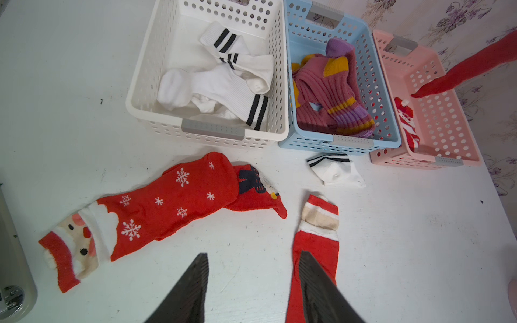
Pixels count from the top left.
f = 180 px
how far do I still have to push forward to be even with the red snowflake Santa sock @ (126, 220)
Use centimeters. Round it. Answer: ~11 cm
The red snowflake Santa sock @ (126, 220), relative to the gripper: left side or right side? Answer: Left
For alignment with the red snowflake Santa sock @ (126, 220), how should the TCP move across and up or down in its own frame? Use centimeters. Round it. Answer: Left 17 cm, then down 9 cm
